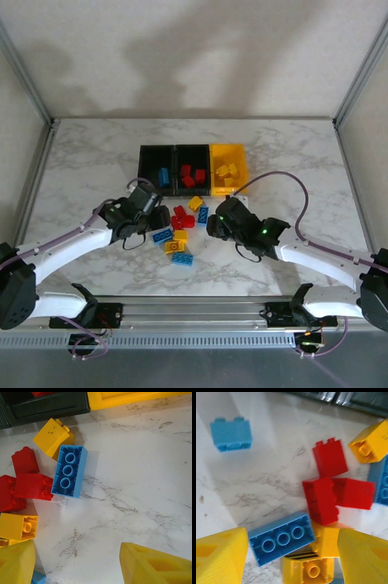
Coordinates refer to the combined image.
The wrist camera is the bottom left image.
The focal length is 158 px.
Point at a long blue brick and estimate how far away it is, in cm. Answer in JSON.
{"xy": [69, 471], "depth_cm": 20.0}
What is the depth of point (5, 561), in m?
0.068
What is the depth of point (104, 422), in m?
0.210
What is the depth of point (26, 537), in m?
0.206
